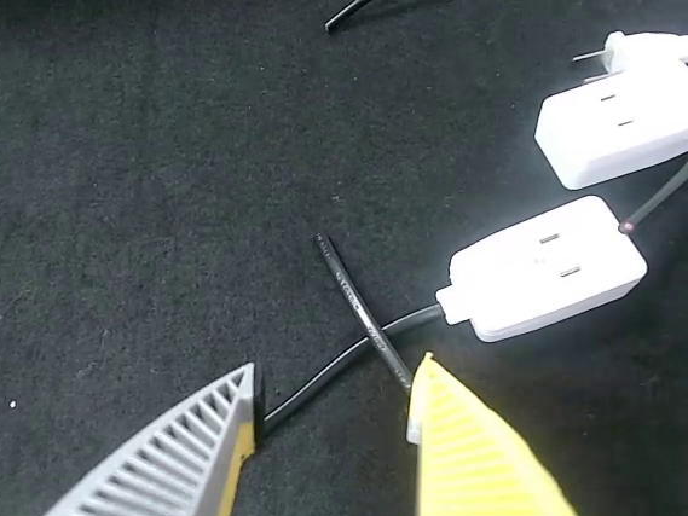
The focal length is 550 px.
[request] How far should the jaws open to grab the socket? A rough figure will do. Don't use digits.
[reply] thirty-one millimetres
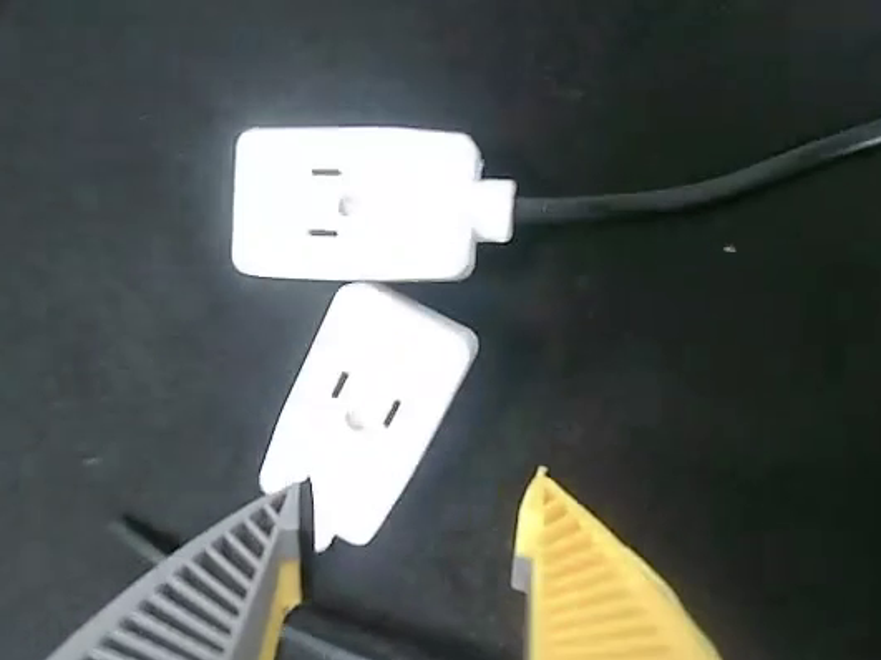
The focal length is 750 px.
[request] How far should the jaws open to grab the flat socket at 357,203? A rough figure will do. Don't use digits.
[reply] thirty-one millimetres
